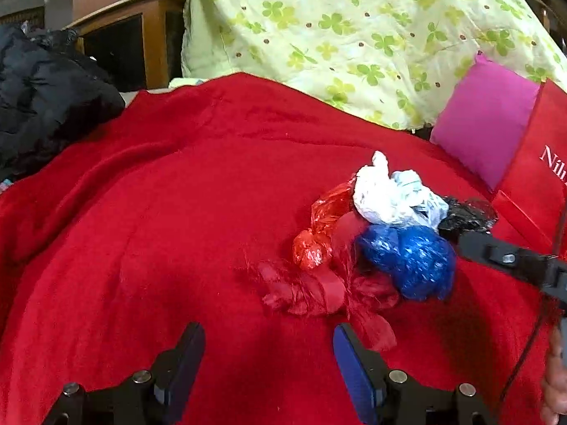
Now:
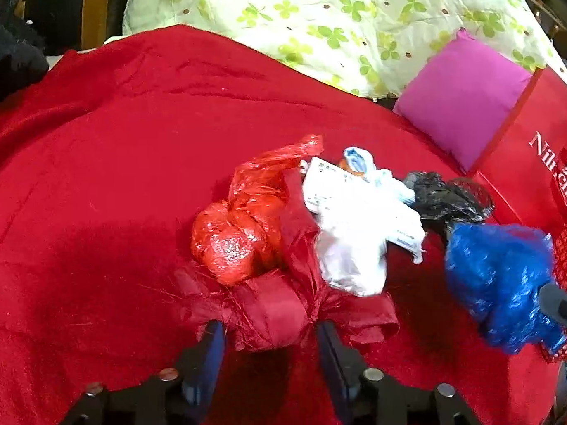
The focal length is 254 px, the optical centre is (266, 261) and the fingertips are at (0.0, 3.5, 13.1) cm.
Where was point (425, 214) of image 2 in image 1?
[442, 226]
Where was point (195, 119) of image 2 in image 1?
[271, 161]
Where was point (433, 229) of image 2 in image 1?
[452, 239]
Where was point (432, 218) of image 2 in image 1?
[447, 229]
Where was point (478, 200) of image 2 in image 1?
[486, 214]
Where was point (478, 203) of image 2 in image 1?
[482, 217]
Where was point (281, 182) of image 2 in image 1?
[343, 211]
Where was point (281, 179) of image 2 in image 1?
[342, 209]
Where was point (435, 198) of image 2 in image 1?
[451, 213]
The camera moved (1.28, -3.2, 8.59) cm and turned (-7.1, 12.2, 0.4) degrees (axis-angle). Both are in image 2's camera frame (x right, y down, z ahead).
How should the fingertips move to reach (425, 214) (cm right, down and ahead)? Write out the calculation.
Match in image 1: (442, 226)
Lens distortion: too large to triangulate
Depth ~ 18.7 cm
Right of the camera ~ 13.8 cm
Down from the camera ~ -4.1 cm
From the fingertips = (right, down, depth) - fingertips = (13.8, -4.1, 18.7) - (0.0, 3.5, 13.1) = (13.8, -7.6, 5.6) cm
If I closed now, would that point be between the fingertips? no
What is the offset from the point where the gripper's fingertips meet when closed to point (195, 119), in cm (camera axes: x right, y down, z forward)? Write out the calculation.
Match in image 1: (271, 161)
Lens distortion: too large to triangulate
Depth ~ 25.2 cm
Right of the camera ~ -8.2 cm
Down from the camera ~ -16.4 cm
From the fingertips = (right, down, depth) - fingertips = (-8.2, -16.4, 25.2) - (0.0, 3.5, 13.1) = (-8.2, -19.9, 12.1) cm
If I closed now, would that point be between the fingertips? no
